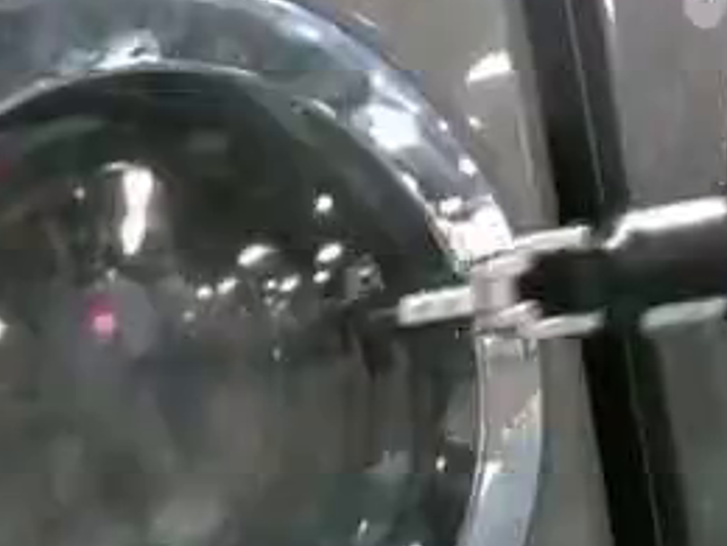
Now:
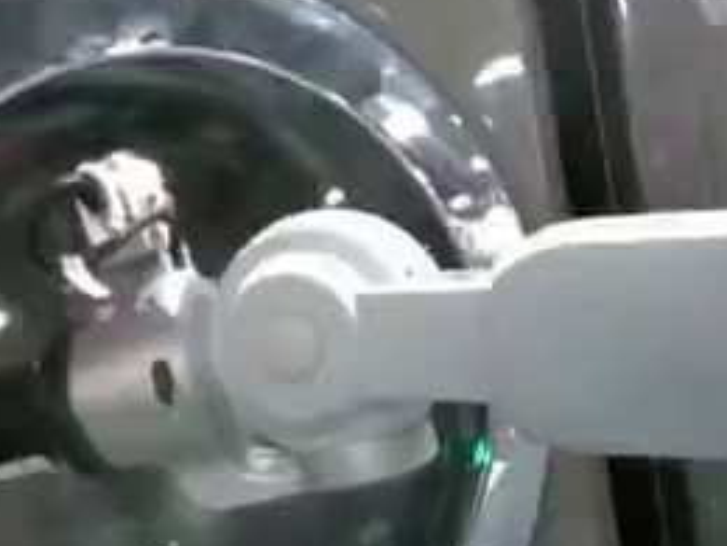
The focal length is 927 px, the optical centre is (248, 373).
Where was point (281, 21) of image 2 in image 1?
[269, 32]
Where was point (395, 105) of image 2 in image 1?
[384, 112]
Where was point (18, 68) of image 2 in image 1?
[10, 83]
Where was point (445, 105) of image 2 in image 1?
[433, 111]
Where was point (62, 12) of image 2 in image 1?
[54, 27]
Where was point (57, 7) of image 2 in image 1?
[48, 21]
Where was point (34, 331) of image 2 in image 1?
[32, 340]
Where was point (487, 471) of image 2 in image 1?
[482, 473]
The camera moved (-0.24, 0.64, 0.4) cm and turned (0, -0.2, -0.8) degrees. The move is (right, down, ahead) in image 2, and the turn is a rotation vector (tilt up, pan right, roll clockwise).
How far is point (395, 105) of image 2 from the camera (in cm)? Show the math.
Match in image 1: (384, 112)
Lens distortion: small
Corrected for the turn = (384, 112) rotated by (0, 0.2, 0.8) degrees = (391, 114)
Disparity in y = 114 − 105 = 9 px, too small to triangulate
Depth ≈ 62.9 cm
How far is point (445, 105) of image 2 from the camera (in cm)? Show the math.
Match in image 1: (433, 111)
Lens distortion: small
Corrected for the turn = (433, 111) rotated by (0, 0.2, 0.8) degrees = (440, 113)
Disparity in y = 113 − 105 = 8 px, too small to triangulate
Depth ≈ 65.1 cm
